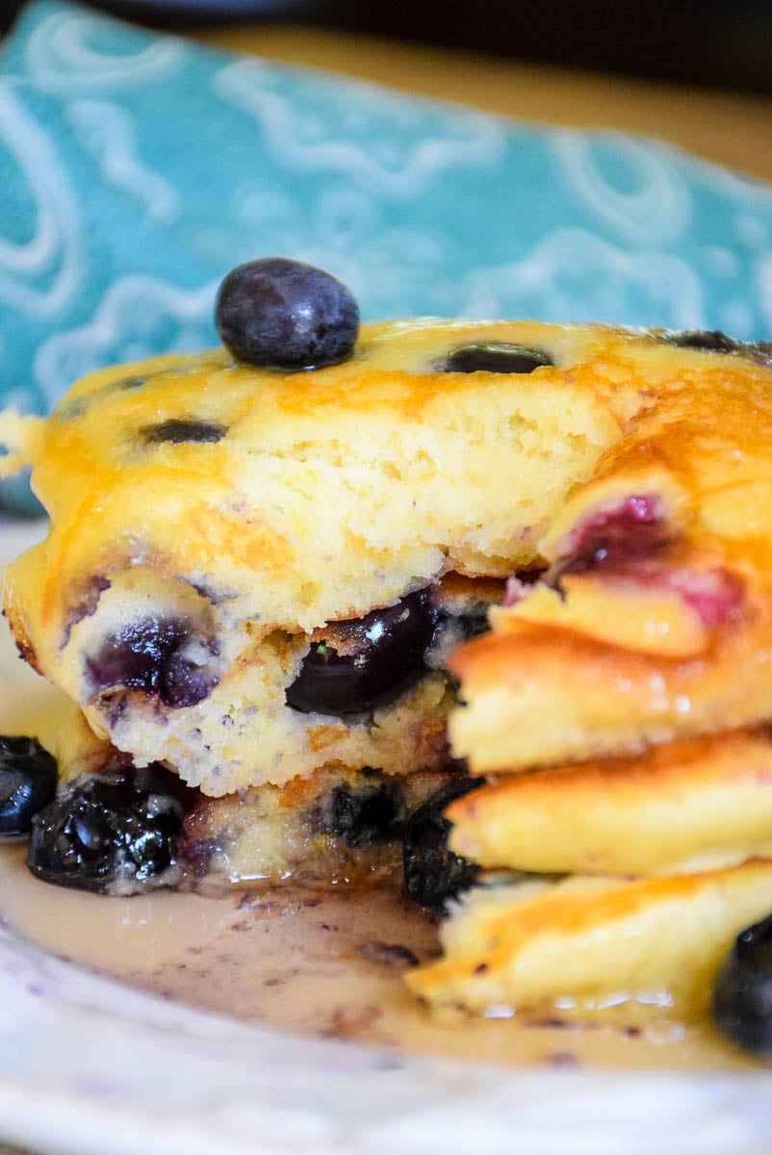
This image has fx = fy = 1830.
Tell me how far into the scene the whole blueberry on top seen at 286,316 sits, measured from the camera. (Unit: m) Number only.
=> 0.177
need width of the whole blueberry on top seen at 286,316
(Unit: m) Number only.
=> 0.014
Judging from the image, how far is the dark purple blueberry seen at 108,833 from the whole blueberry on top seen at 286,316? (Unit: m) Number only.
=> 0.052
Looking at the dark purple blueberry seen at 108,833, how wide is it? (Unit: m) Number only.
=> 0.015
